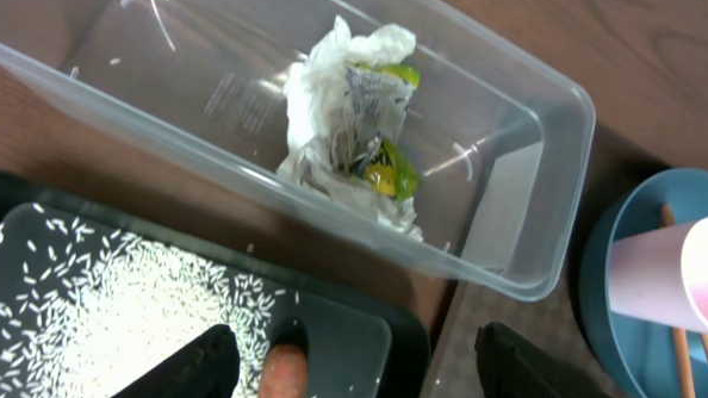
the black tray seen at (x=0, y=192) left-right relation to gripper:
left
fingertips to the black tray along approach axis:
11.9 cm
